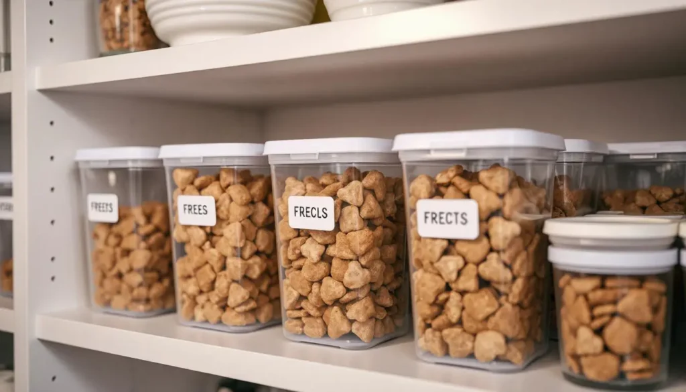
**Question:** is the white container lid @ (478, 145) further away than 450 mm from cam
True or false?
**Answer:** true

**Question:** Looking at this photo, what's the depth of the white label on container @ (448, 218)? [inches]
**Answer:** 31.0 in

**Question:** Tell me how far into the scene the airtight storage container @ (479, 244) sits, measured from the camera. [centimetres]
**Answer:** 78.2 cm

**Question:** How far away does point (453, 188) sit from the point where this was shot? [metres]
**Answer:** 0.792 m

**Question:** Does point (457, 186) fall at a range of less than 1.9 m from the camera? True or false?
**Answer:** true

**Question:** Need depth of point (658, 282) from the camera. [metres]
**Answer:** 0.743 m

